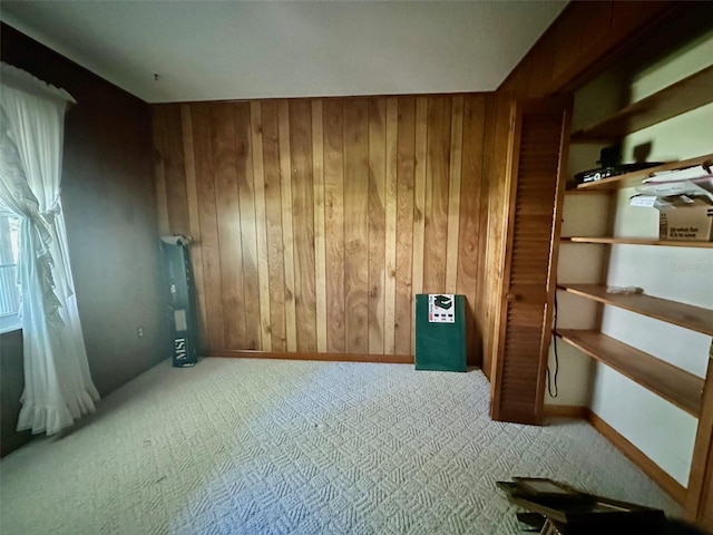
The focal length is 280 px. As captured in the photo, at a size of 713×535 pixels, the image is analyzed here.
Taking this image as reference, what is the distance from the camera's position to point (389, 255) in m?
2.58

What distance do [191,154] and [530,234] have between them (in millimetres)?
2900

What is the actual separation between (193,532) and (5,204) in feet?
6.53

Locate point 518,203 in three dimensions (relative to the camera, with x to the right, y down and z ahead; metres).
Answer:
(0.98, -0.39, 1.66)

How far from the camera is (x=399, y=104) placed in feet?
7.79

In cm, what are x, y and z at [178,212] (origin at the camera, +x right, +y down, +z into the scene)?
(-172, -54, 267)

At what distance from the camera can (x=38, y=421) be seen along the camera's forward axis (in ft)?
5.40

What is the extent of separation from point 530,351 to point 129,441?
2.57 meters

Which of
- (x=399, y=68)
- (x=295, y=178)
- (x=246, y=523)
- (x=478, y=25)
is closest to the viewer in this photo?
(x=246, y=523)

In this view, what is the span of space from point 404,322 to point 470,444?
3.75 ft

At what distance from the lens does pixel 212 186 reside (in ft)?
8.57

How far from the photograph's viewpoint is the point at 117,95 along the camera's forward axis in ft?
7.43

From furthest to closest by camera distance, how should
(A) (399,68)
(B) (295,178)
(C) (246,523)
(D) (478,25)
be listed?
1. (B) (295,178)
2. (A) (399,68)
3. (D) (478,25)
4. (C) (246,523)

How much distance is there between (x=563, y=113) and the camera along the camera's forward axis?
1.55 meters

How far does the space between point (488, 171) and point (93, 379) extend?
3578 mm

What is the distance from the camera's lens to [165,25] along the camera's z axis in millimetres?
1525

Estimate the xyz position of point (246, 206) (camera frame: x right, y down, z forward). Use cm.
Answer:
(-104, -58, 262)

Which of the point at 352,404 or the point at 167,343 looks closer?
the point at 352,404

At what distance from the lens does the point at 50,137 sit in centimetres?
174

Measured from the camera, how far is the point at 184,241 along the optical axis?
261 cm

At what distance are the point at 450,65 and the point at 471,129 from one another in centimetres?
61

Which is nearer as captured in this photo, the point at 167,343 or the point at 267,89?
the point at 267,89
